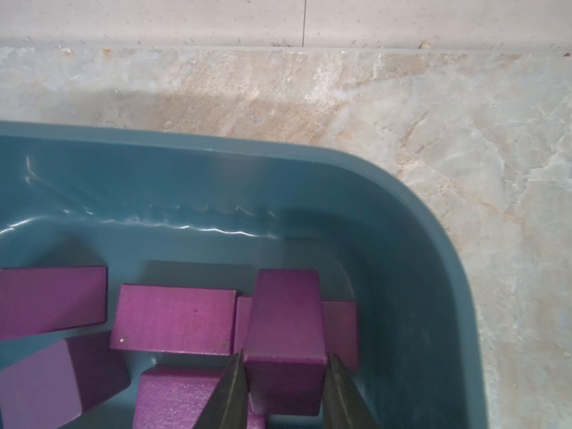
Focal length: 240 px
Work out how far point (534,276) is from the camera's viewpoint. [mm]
That's 135 mm.
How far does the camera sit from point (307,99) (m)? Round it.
Around 0.17 m.
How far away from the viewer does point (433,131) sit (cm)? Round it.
About 16 cm from the camera.
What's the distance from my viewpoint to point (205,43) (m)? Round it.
About 0.20 m.
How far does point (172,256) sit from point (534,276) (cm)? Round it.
Looks like 21 cm.
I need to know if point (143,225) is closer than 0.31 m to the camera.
yep
